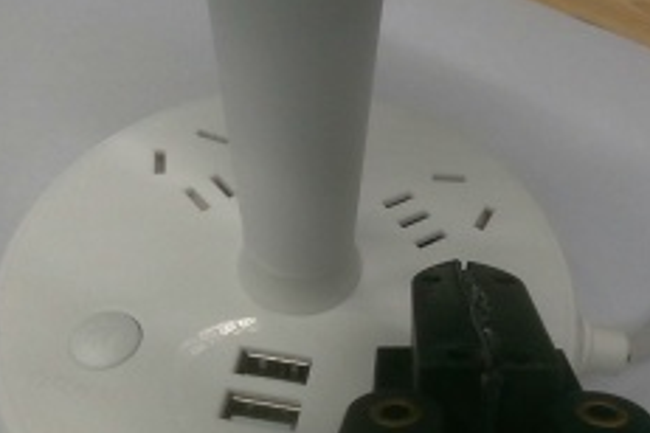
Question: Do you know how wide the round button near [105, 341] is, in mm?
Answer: 12 millimeters.

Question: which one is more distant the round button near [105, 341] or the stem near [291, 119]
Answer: The round button.

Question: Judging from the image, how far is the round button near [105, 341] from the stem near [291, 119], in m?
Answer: 0.056 meters.

